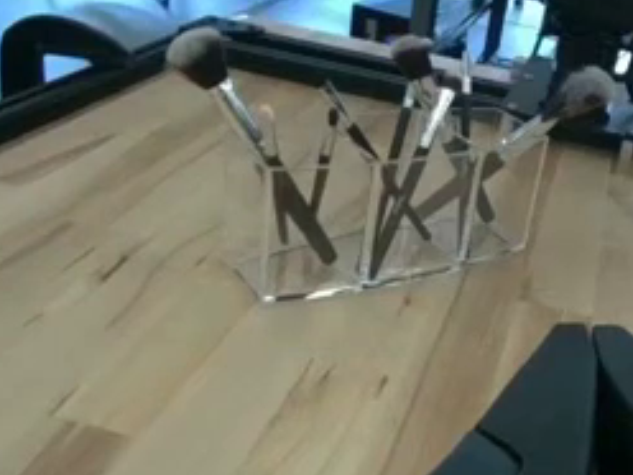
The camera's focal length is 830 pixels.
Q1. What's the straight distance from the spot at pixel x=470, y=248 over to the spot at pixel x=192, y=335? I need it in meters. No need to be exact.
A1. 0.19

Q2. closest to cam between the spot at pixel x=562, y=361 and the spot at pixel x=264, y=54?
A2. spot at pixel x=562, y=361

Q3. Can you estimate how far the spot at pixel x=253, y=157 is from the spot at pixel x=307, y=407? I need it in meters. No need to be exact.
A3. 0.14

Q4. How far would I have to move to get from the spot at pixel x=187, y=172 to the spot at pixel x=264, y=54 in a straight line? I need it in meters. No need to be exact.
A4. 0.25

